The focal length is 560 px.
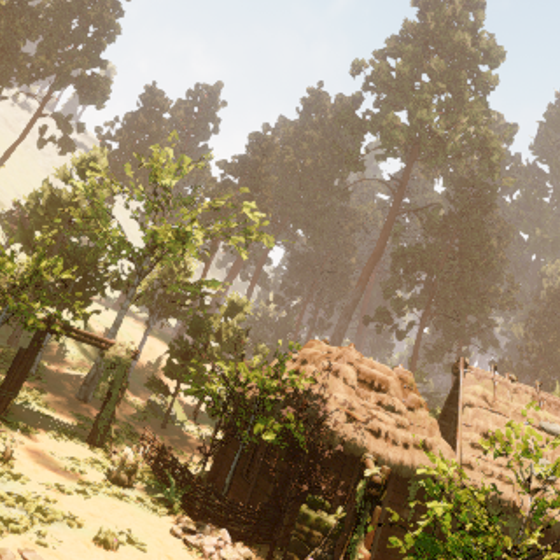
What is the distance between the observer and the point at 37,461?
701 inches

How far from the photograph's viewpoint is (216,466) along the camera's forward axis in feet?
78.9

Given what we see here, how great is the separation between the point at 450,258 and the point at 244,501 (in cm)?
4346

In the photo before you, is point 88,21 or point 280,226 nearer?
point 88,21

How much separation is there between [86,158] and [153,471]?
24.1 metres

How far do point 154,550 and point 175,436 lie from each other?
18001 millimetres

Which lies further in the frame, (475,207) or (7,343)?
(475,207)

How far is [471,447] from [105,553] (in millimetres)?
14895

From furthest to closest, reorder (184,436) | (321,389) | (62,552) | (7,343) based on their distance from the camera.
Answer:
(7,343), (184,436), (321,389), (62,552)

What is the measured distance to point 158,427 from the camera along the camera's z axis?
1280 inches

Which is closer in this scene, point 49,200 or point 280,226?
point 49,200

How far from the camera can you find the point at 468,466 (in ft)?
73.3

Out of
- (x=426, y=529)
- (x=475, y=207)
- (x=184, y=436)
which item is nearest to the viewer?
(x=426, y=529)

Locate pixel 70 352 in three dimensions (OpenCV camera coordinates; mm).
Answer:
(-14494, 4561, 40641)

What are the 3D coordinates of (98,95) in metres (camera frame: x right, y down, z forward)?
(-17.77, -18.38, 52.75)

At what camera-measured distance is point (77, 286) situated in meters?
30.8

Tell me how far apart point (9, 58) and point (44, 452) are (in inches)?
1662

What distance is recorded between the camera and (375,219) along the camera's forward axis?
75.8m

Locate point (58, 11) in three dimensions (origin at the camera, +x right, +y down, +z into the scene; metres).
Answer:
(-21.49, -26.19, 50.69)

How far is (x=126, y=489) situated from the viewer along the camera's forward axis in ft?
60.4

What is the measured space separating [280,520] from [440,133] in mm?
44984

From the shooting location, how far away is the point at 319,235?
64.3 m

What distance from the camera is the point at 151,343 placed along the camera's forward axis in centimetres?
5147
